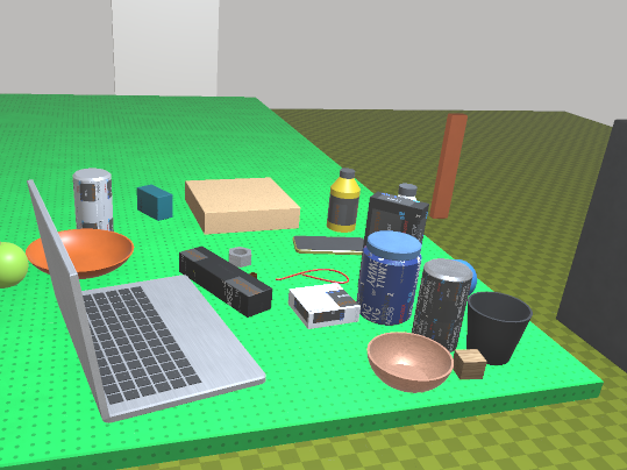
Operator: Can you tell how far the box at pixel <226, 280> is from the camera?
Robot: 37.0 in
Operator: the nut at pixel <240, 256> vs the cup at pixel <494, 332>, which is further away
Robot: the nut
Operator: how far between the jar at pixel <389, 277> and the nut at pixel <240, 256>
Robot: 11.3 in
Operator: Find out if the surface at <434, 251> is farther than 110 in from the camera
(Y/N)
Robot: N
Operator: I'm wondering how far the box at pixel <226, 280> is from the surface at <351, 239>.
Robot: 13.7 in
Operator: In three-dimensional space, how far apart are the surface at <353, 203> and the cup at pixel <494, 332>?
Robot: 18.8 in
